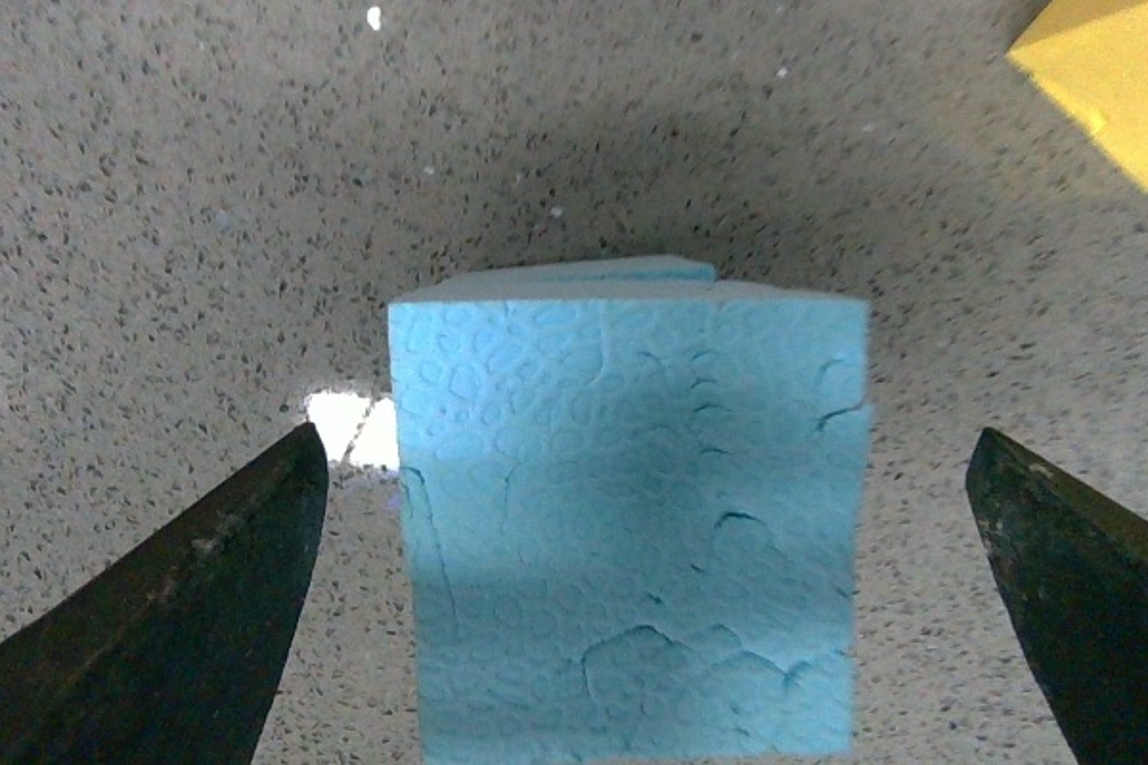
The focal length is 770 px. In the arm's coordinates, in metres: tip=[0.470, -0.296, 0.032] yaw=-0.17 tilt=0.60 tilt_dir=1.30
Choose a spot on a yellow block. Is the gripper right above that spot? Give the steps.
Yellow block: pixel (1101, 52)
Going straight down, the gripper lands at: (648, 455)
Offset right in the picture ≈ 0.126 m
Offset up in the picture ≈ 0.094 m
Picture right, in the arm's axes = (cos(yaw), sin(yaw)) = (cos(-0.17), sin(-0.17)) = (0.986, -0.169)
Picture up, in the arm's axes = (-sin(yaw), cos(yaw)) = (0.169, 0.986)
Move = offset right × picture right + offset up × picture up = 0.126 × (0.986, -0.169) + 0.094 × (0.169, 0.986) = (0.140, 0.071) m
Target = tip + move = (0.470, -0.296) + (0.140, 0.071) = (0.610, -0.225) m
Distance to move = √(0.140² + 0.071²) = 0.157 m
Lined up (within 0.02 m)? 0.157 ≥ 0.02, so no
